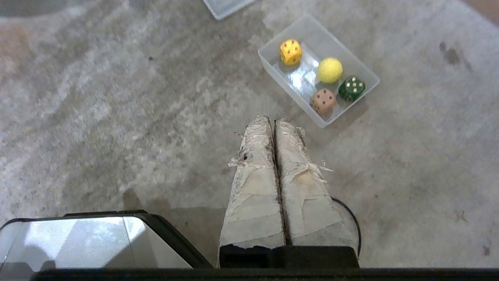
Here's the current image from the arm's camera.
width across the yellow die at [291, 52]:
2.4 inches.
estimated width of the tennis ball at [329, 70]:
2.5 inches.
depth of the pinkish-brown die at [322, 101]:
24.8 inches.
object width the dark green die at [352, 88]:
2.2 inches.
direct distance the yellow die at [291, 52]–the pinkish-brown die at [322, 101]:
6.4 inches.
